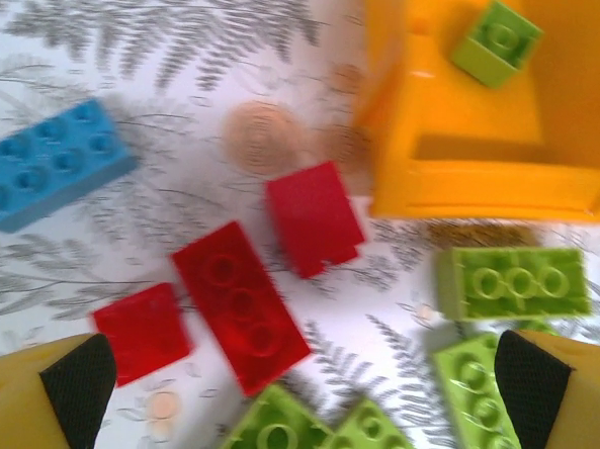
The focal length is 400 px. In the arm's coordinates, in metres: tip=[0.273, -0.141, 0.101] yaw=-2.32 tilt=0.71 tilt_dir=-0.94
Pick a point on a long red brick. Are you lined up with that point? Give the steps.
Long red brick: pixel (240, 306)
Spot straight below the gripper: (275, 332)
Gap right in the picture ≈ -0.015 m
Gap up in the picture ≈ 0.010 m
Picture right, in the arm's axes = (cos(yaw), sin(yaw)) = (cos(-2.32), sin(-2.32)) = (-0.681, -0.732)
Picture up, in the arm's axes = (-sin(yaw), cos(yaw)) = (0.732, -0.681)
Move = gap right * picture right + gap up * picture up = -0.015 * (-0.681, -0.732) + 0.010 * (0.732, -0.681) = (0.018, 0.004) m
Target = tip + move = (0.273, -0.141) + (0.018, 0.004) = (0.291, -0.137) m
Distance to move = sqrt(0.018^2 + 0.004^2) = 0.018 m
Lined up (within 0.02 m)? 0.018 < 0.02, so yes
